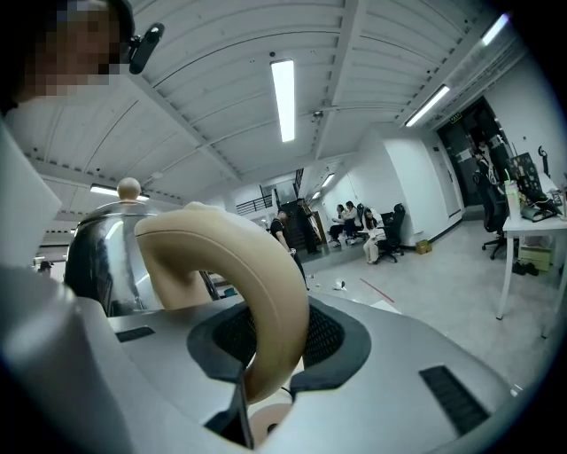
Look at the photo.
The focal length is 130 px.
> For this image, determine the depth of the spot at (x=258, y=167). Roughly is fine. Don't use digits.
three hundred twenty-four centimetres
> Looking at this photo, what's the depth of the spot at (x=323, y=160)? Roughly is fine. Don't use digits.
three hundred thirty centimetres
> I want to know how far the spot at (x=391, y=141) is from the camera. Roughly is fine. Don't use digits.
two hundred sixteen centimetres
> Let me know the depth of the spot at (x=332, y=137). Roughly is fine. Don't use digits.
two hundred sixty-two centimetres
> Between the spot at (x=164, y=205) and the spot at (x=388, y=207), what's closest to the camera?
the spot at (x=388, y=207)
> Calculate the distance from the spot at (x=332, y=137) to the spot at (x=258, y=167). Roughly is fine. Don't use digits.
one hundred ninety-three centimetres
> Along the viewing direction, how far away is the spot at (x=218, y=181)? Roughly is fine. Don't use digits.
three hundred twenty-six centimetres
